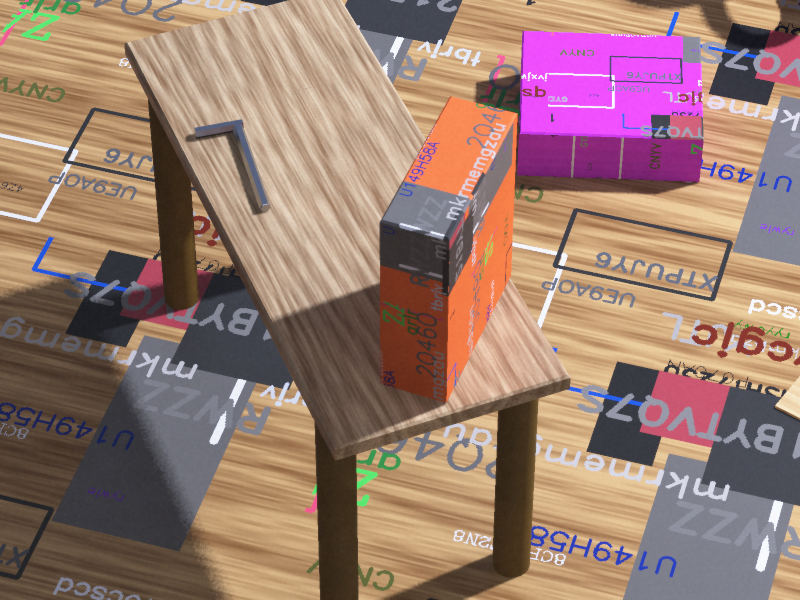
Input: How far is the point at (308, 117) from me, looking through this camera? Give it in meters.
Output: 1.135 meters.
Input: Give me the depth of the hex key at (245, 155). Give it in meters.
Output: 1.114 meters.
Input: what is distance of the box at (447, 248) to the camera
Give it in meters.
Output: 0.974 meters.
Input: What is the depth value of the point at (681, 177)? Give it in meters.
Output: 1.295 meters.
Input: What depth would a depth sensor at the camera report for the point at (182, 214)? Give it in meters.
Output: 1.202 meters.
